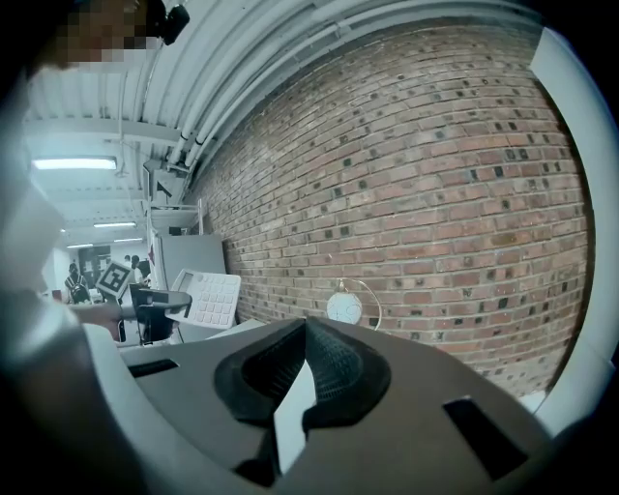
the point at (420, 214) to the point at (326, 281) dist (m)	0.490
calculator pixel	(210, 299)
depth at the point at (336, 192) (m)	0.624
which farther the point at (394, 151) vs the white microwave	not in the image
